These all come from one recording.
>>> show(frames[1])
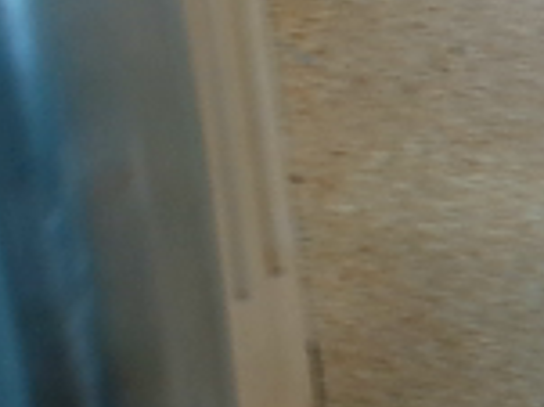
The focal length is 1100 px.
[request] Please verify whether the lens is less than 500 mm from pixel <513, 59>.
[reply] Yes.
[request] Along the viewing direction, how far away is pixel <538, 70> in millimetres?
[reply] Roughly 281 mm.
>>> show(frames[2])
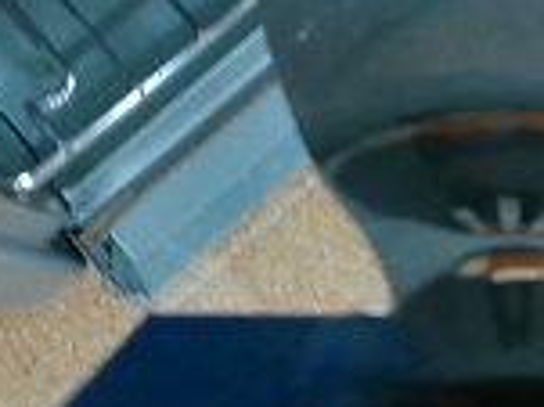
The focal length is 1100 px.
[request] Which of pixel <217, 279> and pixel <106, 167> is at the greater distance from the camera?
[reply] I'd go with pixel <217, 279>.
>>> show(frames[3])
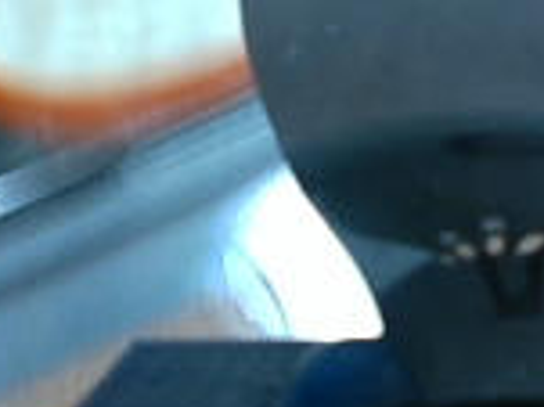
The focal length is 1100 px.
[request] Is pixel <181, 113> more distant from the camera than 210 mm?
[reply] Yes.
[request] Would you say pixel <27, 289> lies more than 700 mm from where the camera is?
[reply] No.
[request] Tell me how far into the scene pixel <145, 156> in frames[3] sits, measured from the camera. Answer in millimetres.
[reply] It's roughly 304 mm from the lens.
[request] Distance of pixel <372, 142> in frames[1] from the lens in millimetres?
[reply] It's 298 mm away.
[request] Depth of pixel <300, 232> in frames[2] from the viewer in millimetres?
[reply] Roughly 373 mm.
